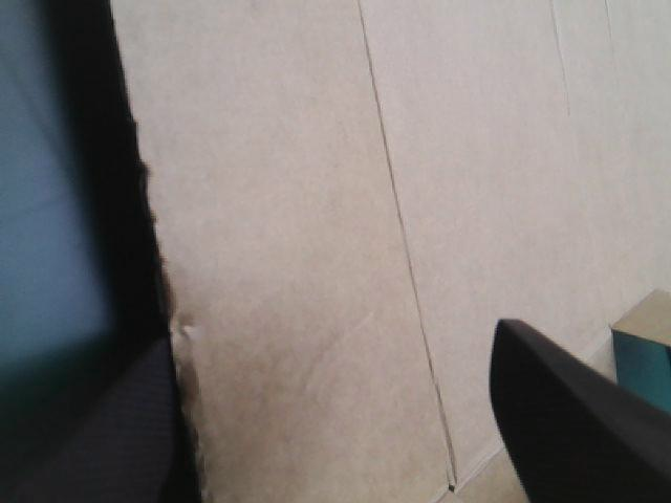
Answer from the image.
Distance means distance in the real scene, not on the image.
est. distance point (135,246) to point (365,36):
9.6 centimeters.
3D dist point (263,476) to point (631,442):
8.8 centimeters.
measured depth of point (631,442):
7.0 centimeters.
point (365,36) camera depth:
16.0 centimeters.
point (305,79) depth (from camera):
14.1 centimeters.
